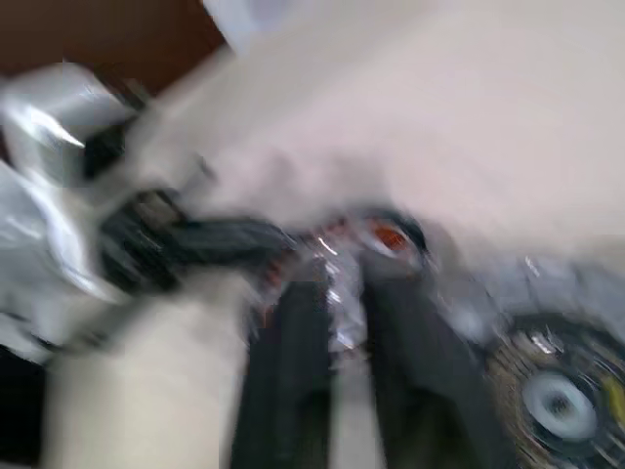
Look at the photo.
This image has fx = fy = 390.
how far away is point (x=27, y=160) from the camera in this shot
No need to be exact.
17cm
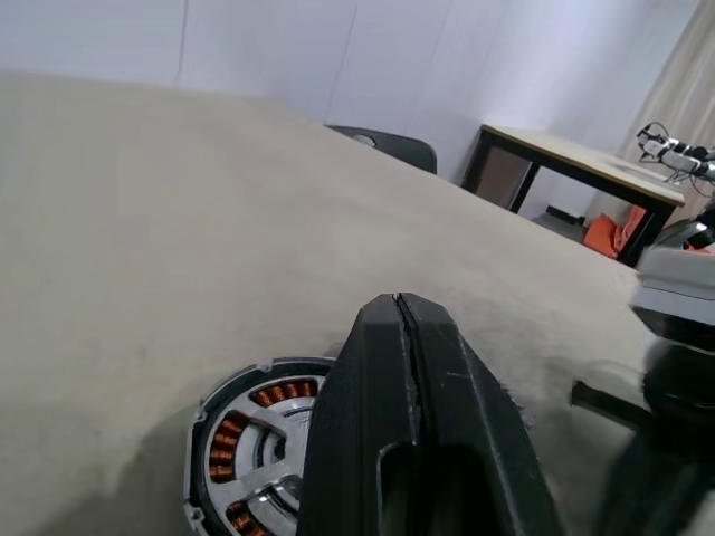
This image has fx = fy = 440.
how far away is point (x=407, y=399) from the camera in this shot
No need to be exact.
6cm
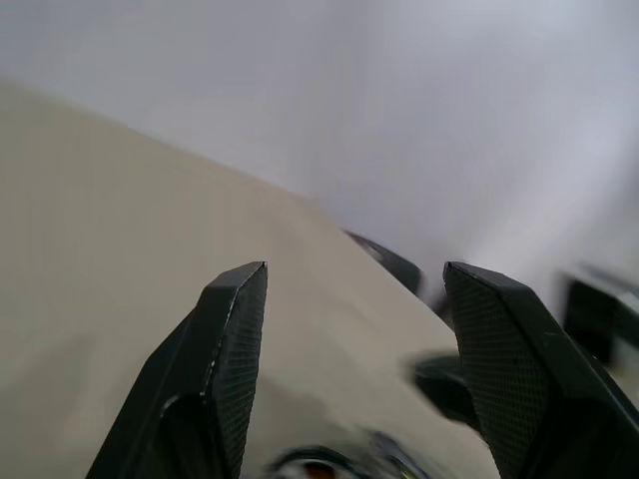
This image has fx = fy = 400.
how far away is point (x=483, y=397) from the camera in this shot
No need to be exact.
8cm
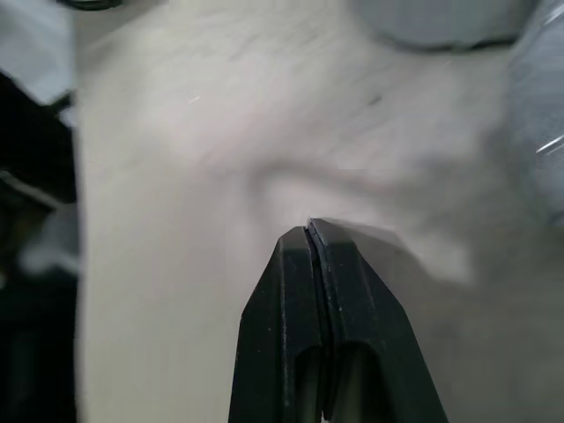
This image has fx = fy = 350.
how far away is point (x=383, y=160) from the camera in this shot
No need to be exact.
11cm
